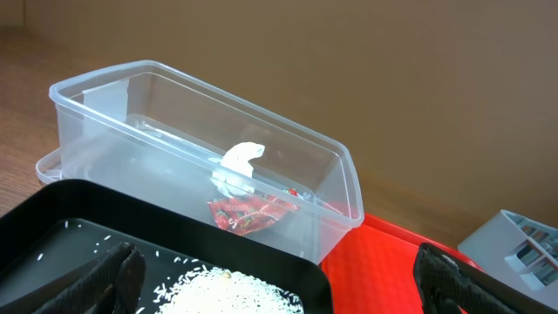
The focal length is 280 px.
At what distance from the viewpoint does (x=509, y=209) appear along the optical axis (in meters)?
0.66

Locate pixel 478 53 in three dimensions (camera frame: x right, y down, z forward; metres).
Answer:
(0.366, -0.193, 0.517)

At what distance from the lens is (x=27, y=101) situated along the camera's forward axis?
0.38 m

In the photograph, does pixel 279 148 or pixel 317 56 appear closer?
pixel 279 148

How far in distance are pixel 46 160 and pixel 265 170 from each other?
0.891 ft

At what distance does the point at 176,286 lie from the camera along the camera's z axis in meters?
0.25

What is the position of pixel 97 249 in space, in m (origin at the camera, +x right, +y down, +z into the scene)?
(-0.163, 0.082, 0.249)

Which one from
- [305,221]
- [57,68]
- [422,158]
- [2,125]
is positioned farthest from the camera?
[422,158]

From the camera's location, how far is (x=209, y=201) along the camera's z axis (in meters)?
0.27

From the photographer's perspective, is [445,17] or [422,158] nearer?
[445,17]

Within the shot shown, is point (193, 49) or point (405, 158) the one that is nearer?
point (193, 49)

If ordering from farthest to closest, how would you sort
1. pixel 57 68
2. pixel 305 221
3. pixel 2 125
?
pixel 57 68
pixel 2 125
pixel 305 221

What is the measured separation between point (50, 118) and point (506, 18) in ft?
2.41

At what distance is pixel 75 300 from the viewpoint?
0.215 ft

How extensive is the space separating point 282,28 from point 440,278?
1.728 ft

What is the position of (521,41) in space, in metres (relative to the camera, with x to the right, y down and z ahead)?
(0.434, -0.209, 0.502)

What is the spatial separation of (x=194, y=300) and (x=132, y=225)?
0.09 meters

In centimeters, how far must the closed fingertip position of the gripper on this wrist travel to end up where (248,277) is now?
21.3

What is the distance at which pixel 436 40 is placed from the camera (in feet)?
1.68

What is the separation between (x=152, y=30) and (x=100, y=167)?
1.247 feet

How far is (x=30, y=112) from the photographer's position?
36.4cm

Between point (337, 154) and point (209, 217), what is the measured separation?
0.21 m

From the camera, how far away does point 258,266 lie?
285 mm

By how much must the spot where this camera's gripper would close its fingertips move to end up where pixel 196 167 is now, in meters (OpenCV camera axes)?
(-0.074, -0.026, 0.158)

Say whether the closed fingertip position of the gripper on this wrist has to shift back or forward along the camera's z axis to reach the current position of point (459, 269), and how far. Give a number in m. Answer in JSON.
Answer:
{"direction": "back", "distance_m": 0.023}

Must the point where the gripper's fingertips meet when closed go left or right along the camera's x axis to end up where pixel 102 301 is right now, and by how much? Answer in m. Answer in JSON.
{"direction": "left", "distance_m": 0.047}

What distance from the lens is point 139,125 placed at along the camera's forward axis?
1.360 feet
